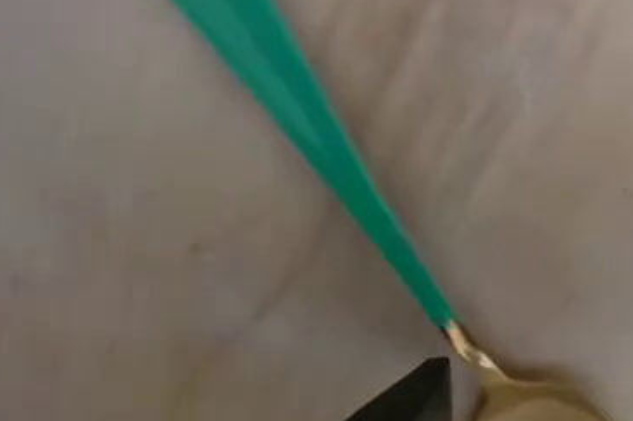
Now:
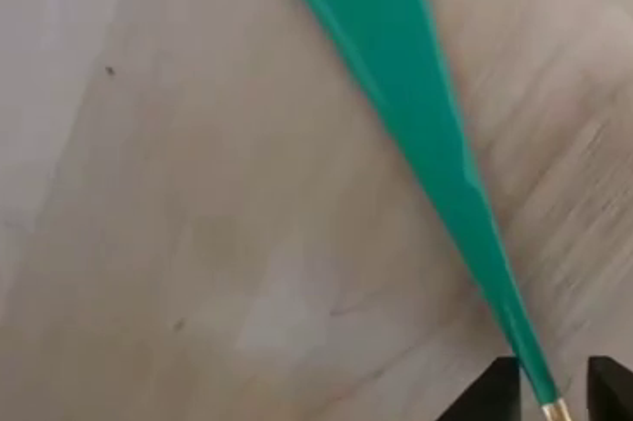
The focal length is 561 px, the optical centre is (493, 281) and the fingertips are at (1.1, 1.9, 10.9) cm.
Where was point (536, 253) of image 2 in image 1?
[404, 163]
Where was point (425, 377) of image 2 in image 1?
[315, 311]
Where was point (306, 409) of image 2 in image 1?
[188, 363]
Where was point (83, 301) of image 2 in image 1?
out of view
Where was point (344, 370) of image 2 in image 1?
[216, 313]
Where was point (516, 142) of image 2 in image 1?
[353, 30]
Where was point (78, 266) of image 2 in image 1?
out of view
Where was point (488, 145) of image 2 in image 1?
[324, 42]
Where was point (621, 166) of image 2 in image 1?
[482, 46]
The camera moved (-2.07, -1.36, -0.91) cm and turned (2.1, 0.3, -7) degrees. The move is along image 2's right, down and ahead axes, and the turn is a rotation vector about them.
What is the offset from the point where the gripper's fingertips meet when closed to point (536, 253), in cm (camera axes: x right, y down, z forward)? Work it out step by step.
Same point in image 1: (404, 163)
Lens distortion: small
Without the rotation = (404, 163) rotated by (-2.1, -0.3, 7) degrees = (415, 174)
Parallax in x = 415 - 536 = -121 px
Pixels from centre = 415 - 493 = -78 px
Depth = (focal length * move right - pixels from centre * move ahead) / parallax = (561 * (-2.07) - (-78) * (-0.91)) / (-121) = (-1161.27 - 70.98) / (-121) = -1232.25 / (-121) = 10.2 cm
Right of the camera = (x - centre x) * depth / focal length = (536 - 493) * 10.2 / 561 = 0.8 cm
Down from the camera = (y - centre y) * depth / focal length = (253 - 281) * 10.2 / 561 = -0.5 cm
From the fingertips = (right, down, depth) - fingertips = (0.8, -0.5, 10.2) - (1.1, 1.9, 10.9) = (-0.3, -2.4, -0.7) cm
If I closed now, would that point be between the fingertips? no
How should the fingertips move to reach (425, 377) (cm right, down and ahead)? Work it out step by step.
Same point in image 1: (315, 311)
Lens distortion: small
Without the rotation = (315, 311) rotated by (-2.1, -0.3, 7) degrees = (308, 309)
Parallax in x = 308 - 425 = -117 px
Pixels from centre = 308 - 493 = -185 px
Depth = (focal length * move right - pixels from centre * move ahead) / parallax = (561 * (-2.07) - (-185) * (-0.91)) / (-117) = (-1161.27 - 168.35) / (-117) = -1329.62 / (-117) = 11.4 cm
Right of the camera = (x - centre x) * depth / focal length = (425 - 493) * 11.4 / 561 = -1.4 cm
Down from the camera = (y - centre y) * depth / focal length = (377 - 281) * 11.4 / 561 = 2.0 cm
From the fingertips = (right, down, depth) - fingertips = (-1.4, 2.0, 11.4) - (1.1, 1.9, 10.9) = (-2.5, 0.1, 0.5) cm
If I closed now, would that point be between the fingertips? maybe
